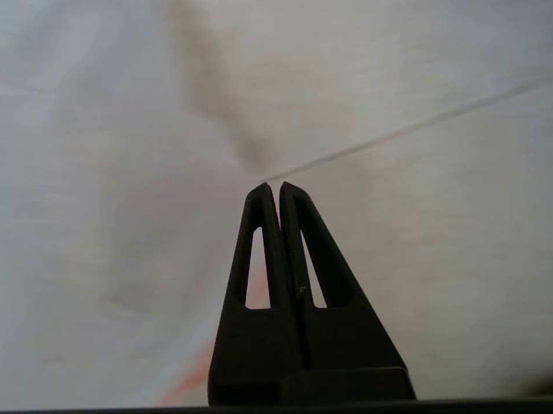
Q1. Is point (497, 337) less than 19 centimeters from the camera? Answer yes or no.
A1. No

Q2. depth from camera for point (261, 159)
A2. 29.7 centimeters

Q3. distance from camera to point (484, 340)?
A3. 39.4 centimeters

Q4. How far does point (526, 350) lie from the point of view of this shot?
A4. 39.1 centimeters

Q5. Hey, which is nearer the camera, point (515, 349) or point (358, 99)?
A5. Point (358, 99)

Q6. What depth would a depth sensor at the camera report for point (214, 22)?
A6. 26.0 centimeters

